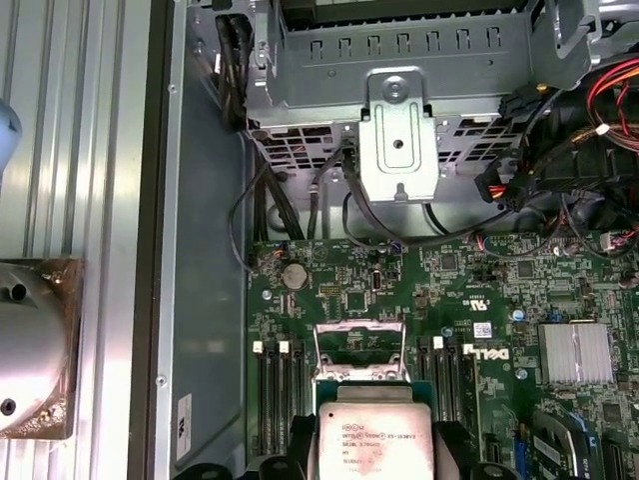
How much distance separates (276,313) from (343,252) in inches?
2.84

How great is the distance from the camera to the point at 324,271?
0.315m

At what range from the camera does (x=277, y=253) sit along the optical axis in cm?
31.6

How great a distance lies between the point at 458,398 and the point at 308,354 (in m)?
0.120

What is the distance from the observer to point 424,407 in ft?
0.458

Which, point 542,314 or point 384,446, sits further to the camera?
point 542,314

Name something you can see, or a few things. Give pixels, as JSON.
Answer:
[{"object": "cpu cover", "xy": [359, 328]}, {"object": "metal bracket", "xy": [398, 140]}]

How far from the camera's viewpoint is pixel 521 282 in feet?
1.006

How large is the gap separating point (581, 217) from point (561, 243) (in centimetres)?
2.6

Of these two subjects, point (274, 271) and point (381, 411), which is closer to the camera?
point (381, 411)

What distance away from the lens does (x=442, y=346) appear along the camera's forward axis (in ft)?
1.001

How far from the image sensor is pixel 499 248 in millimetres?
310

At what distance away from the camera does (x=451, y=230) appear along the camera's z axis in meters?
0.317

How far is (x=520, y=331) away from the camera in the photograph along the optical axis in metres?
0.303

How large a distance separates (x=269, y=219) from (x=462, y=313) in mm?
171

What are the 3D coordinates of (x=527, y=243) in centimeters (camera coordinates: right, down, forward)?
(16.4, -0.2, 30.9)

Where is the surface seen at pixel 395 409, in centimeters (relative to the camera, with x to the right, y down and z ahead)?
(2.8, 5.9, 14.2)
